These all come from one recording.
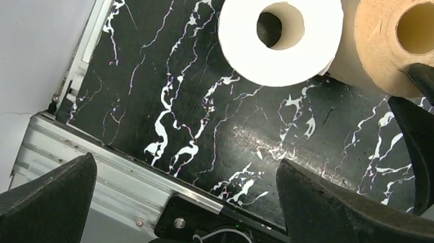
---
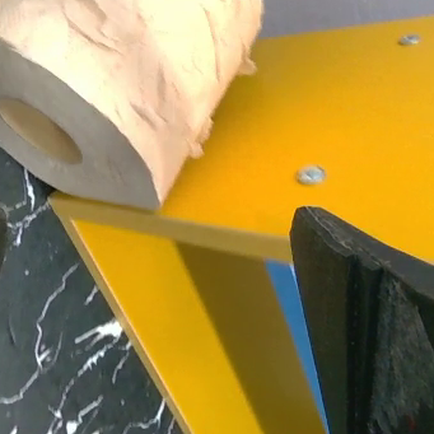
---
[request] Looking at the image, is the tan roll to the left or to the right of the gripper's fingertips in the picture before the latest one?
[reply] Right.
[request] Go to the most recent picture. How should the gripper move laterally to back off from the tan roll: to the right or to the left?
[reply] Right.
